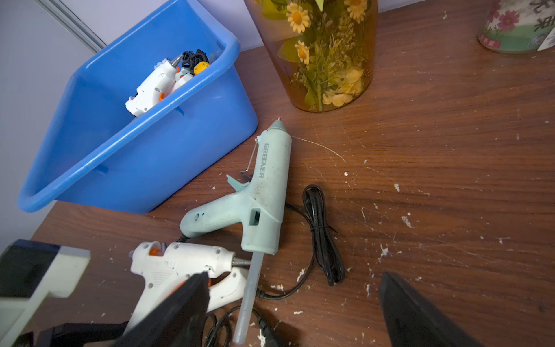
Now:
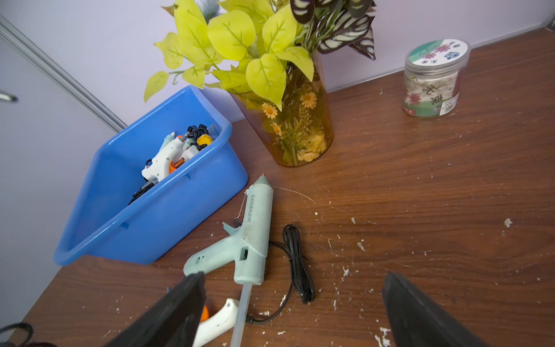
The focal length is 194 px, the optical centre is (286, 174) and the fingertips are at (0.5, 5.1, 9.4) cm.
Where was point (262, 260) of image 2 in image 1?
[276, 226]
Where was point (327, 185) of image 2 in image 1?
[362, 138]
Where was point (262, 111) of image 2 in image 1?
[285, 20]
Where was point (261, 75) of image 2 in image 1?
out of view
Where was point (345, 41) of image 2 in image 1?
out of view
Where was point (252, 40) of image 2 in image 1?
out of view
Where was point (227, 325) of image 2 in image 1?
[233, 297]
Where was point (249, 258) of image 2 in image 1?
[261, 224]
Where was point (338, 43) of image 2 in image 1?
out of view
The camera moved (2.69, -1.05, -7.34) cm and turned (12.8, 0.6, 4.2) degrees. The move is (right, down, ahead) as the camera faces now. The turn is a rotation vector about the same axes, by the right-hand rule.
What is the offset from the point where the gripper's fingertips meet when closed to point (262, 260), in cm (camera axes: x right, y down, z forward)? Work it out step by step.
Same point in image 1: (276, 226)
Lens distortion: small, but non-square pixels can throw off triangulation
Estimated depth ≈ 26.9 cm
Right of the camera ≈ -3.4 cm
Down from the camera ≈ 11.1 cm
From the fingertips = (right, down, depth) − fingertips = (-3.4, 11.1, 26.9) − (0.5, 5.1, 9.4) = (-3.9, 6.0, 17.5) cm
Would closing now pinch that exact spot? no
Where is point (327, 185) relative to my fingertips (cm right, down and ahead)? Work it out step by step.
Same point in image 1: (362, 138)
Lens distortion: small
With the camera's turn undone = (362, 138) rotated by (-12.8, -0.6, -4.2) degrees = (357, 177)
Shift in x = 357 − 327 = 30 px
Pixels from centre = 357 − 286 = 71 px
Depth = (focal length × move right − pixels from centre × move ahead) ÷ shift = (194 × 2.69 − 71 × (-7.34)) ÷ 30 = (521.86 − (-521.14)) ÷ 30 = 1043 ÷ 30 = 34.8 cm
Right of the camera ≈ 7.4 cm
Down from the camera ≈ 1.8 cm
From the fingertips = (right, down, depth) − fingertips = (7.4, 1.8, 34.8) − (0.5, 5.1, 9.4) = (6.9, -3.3, 25.4) cm
Would closing now pinch that exact spot? no
